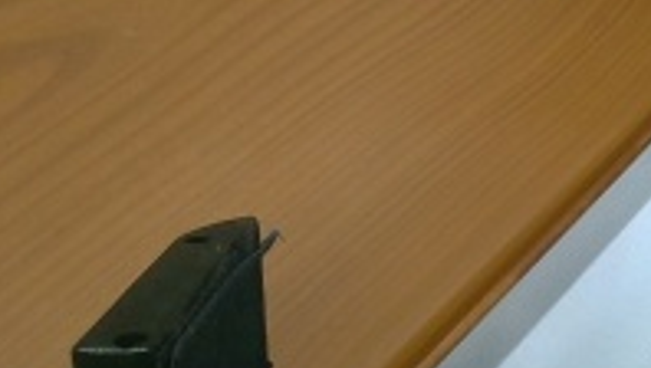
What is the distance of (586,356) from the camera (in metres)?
0.15

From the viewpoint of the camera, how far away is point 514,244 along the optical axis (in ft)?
0.53

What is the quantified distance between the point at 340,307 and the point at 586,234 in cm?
6.2

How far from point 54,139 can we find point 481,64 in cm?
10.7

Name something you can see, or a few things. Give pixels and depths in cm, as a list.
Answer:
- tray (126,37): 19.4 cm

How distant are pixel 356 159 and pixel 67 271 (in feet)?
0.23

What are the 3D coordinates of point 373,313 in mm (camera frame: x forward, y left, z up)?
(153, -11, -28)

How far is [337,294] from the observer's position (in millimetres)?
156

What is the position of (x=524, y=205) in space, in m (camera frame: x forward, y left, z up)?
(0.166, -0.048, -0.005)

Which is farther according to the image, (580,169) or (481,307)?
(580,169)

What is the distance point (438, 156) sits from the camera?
0.571ft

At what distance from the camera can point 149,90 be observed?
18.5cm

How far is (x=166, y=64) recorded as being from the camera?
189mm

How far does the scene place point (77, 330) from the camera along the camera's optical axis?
0.502ft

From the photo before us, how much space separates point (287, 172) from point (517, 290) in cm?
6.0

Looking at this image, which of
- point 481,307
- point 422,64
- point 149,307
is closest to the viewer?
point 149,307

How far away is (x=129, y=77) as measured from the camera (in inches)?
7.36

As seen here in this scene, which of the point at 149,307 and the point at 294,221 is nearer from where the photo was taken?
the point at 149,307
